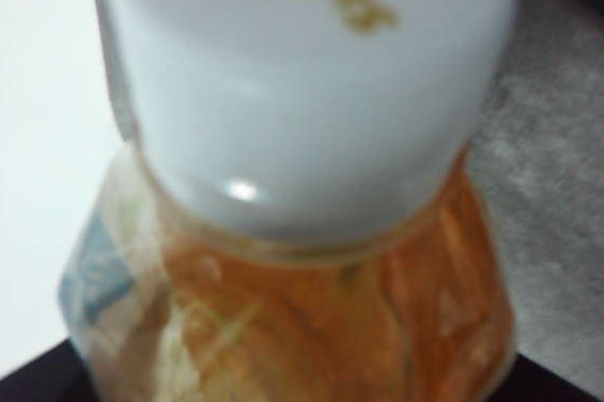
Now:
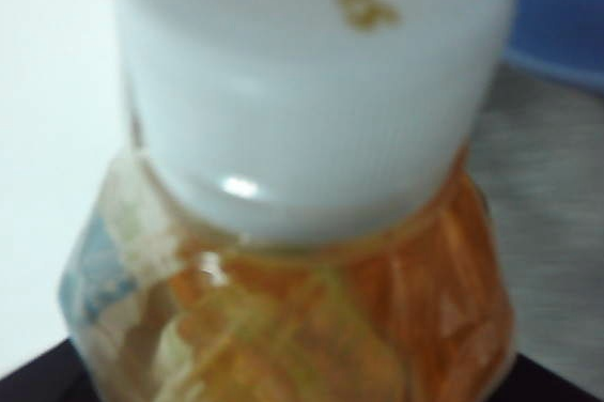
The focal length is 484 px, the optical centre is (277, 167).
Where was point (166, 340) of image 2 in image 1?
moved
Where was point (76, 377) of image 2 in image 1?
on the gripper
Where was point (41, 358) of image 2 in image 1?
on the gripper
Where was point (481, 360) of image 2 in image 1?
on the gripper
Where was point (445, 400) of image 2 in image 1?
on the gripper
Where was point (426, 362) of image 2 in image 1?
on the gripper
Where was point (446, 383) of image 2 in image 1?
on the gripper
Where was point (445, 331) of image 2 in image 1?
on the gripper
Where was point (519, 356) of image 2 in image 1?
on the gripper
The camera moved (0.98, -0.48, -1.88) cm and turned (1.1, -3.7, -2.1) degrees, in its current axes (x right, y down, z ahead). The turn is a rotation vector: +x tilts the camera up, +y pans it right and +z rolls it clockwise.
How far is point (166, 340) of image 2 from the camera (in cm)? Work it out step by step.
In image 1: it moved, so can't triangulate
Estimated depth ~ 10.0 cm
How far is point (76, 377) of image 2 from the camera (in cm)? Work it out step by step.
In image 1: it moves with the camera, so can't triangulate
Estimated depth ~ 7.7 cm
